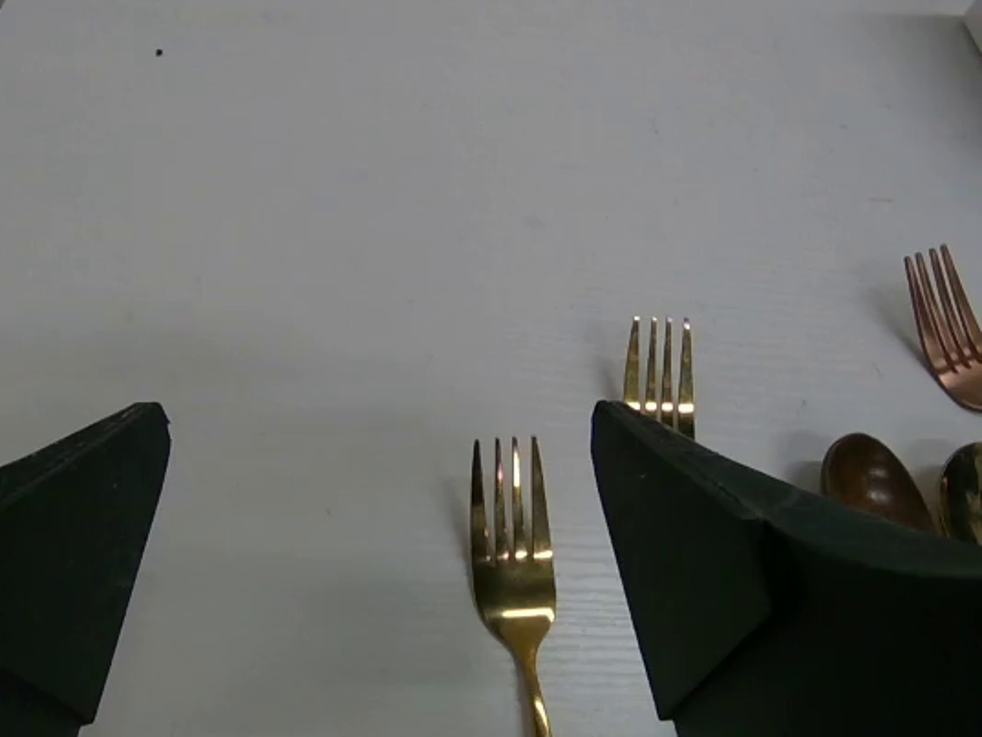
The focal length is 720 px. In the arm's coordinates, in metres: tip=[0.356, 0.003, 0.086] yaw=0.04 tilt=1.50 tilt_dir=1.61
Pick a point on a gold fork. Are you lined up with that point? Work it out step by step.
Gold fork: pixel (512, 576)
Where the gripper would land, going straight down: (371, 540)
Error right in the picture ≈ 0.041 m
Error up in the picture ≈ -0.012 m
Picture right, in the arm's axes = (cos(yaw), sin(yaw)) = (cos(0.04), sin(0.04)) = (0.999, 0.040)
Picture up, in the arm's axes = (-sin(yaw), cos(yaw)) = (-0.040, 0.999)
Move = error right × picture right + error up × picture up = 0.041 × (0.999, 0.040) + (-0.012) × (-0.040, 0.999) = (0.041, -0.010) m
Target = tip + move = (0.356, 0.003) + (0.041, -0.010) = (0.397, -0.007) m
Distance to move = √(0.041² + (-0.010)²) = 0.042 m
Lined up (within 0.02 m)? 0.042 ≥ 0.02, so no
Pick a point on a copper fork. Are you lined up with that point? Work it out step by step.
Copper fork: pixel (948, 324)
Where the gripper would land, going straight down: (371, 540)
Error right in the picture ≈ 0.207 m
Error up in the picture ≈ 0.079 m
Picture right, in the arm's axes = (cos(yaw), sin(yaw)) = (cos(0.04), sin(0.04)) = (0.999, 0.040)
Picture up, in the arm's axes = (-sin(yaw), cos(yaw)) = (-0.040, 0.999)
Move = error right × picture right + error up × picture up = 0.207 × (0.999, 0.040) + 0.079 × (-0.040, 0.999) = (0.204, 0.087) m
Target = tip + move = (0.356, 0.003) + (0.204, 0.087) = (0.560, 0.090) m
Distance to move = √(0.204² + 0.087²) = 0.222 m
Lined up (within 0.02 m)? 0.222 ≥ 0.02, so no
